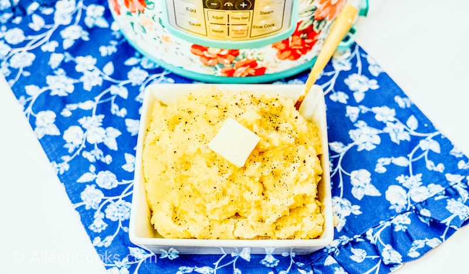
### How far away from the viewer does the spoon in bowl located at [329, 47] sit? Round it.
55 cm

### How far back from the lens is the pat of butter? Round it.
52 cm

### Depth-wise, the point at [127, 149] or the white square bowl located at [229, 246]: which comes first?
the white square bowl located at [229, 246]

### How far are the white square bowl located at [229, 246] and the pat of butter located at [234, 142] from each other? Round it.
8 cm

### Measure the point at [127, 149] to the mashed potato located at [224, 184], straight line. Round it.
13 cm

